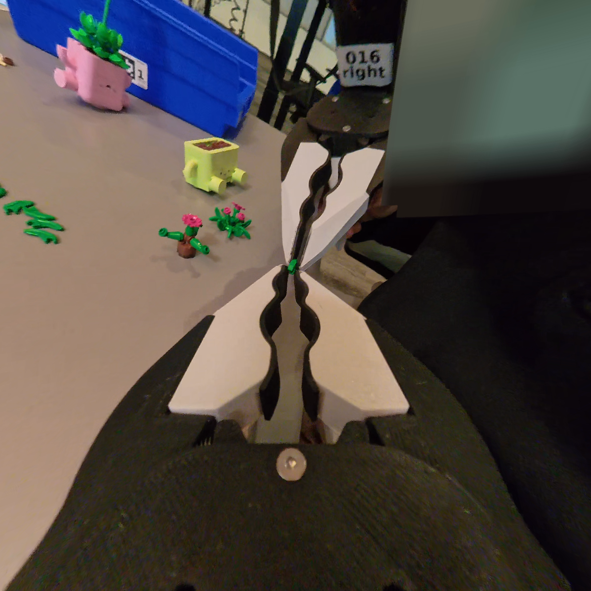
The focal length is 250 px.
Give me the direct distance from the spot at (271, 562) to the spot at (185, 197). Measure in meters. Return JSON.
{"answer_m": 0.301}

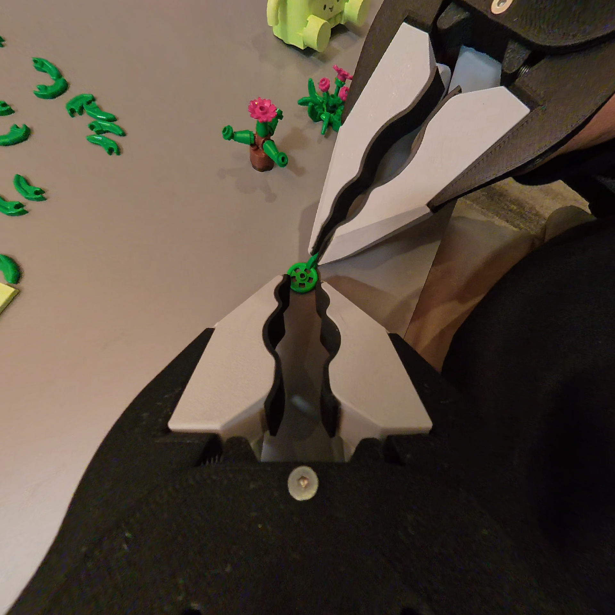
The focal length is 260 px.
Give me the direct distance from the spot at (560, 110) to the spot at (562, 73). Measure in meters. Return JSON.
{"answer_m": 0.011}

